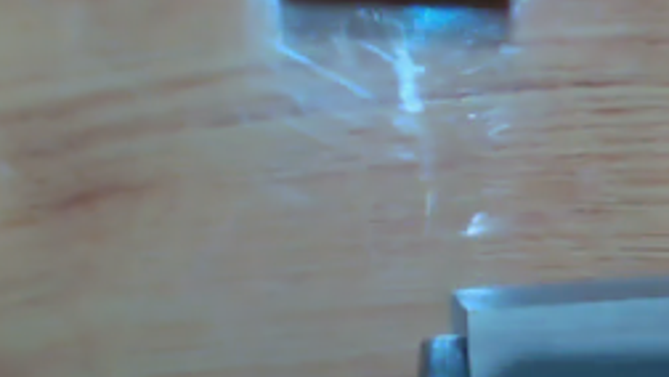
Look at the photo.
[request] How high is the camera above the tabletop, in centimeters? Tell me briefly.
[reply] The camera is at 32.4 cm.
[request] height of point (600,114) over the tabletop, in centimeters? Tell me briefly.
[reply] Its height is 0.0 cm.
